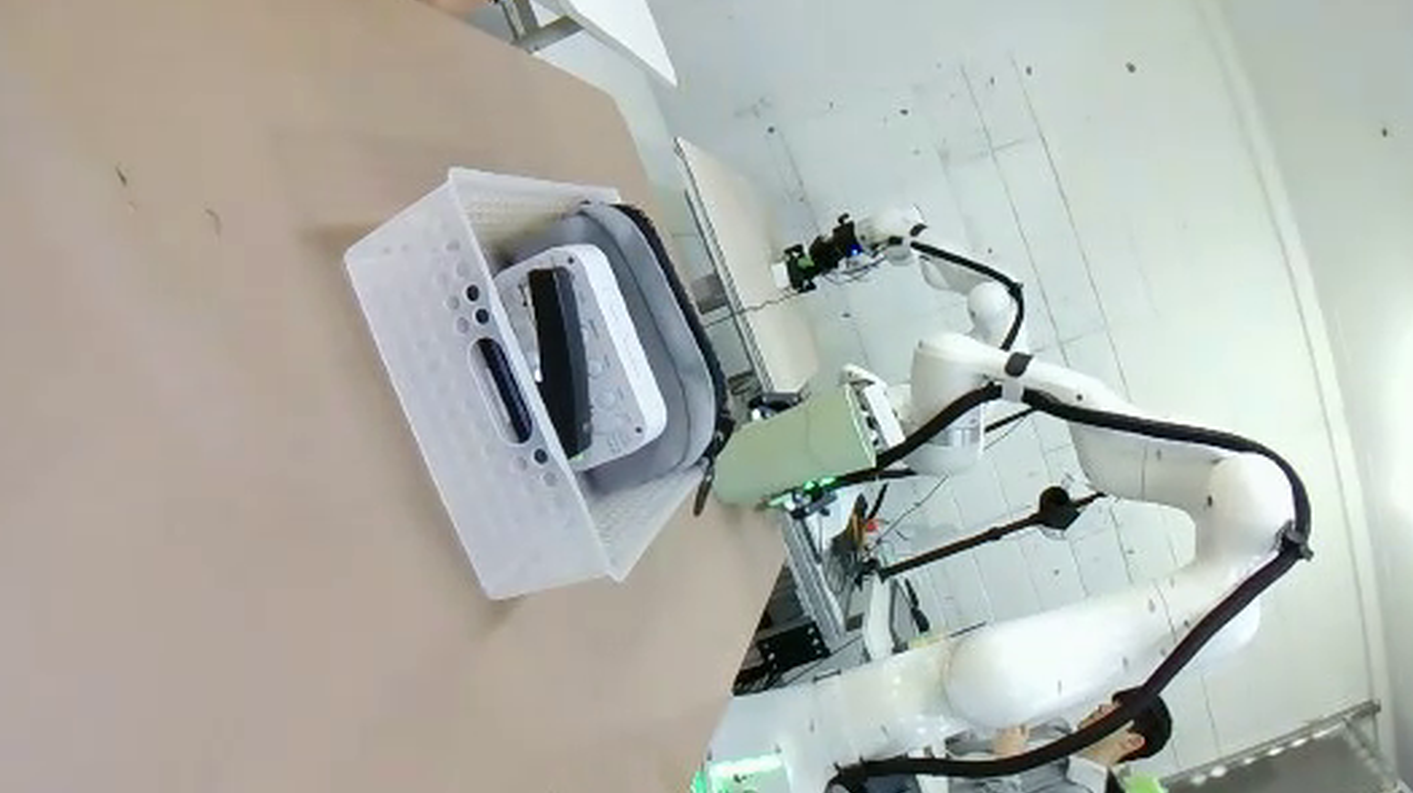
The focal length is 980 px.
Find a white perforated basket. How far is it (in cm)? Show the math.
Position in the image: (535, 530)
Endpoints: (463, 170), (582, 578)
Size in the image = √((582 − 463)² + (578 − 170)²) = 425 px
Physical size ≈ 20.7 cm
Depth = focal length × physical size / size in the image = 980 × 20.7 / 425 = 47.7 cm
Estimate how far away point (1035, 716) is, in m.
0.964
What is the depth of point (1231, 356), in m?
3.326
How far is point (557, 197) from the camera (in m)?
0.572
